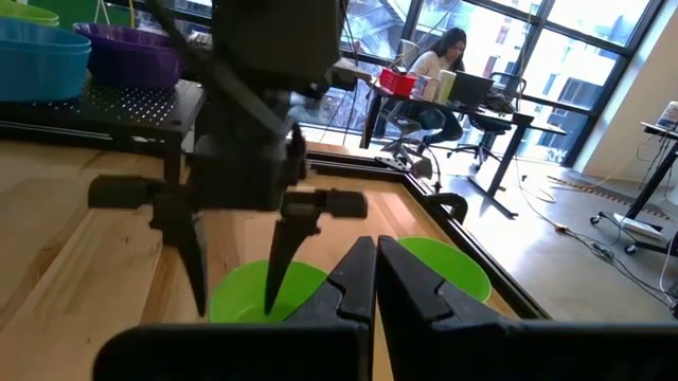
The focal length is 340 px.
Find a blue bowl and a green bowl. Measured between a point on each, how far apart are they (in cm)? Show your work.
Blue bowl: at (40, 74), depth ≈ 27.5 cm
Green bowl: at (443, 258), depth ≈ 43.0 cm
Difference across the image ≈ 41.1 cm
Depth difference = 43.0 - 27.5 = 15.5 cm
Straight-line distance = √(difference across the image² + depth difference²) = √(41.1² + 15.5²) = 43.9 cm
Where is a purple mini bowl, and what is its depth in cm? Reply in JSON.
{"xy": [135, 61], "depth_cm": 38.7}
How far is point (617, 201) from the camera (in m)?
4.10
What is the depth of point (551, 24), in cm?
378.0
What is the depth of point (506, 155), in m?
3.18
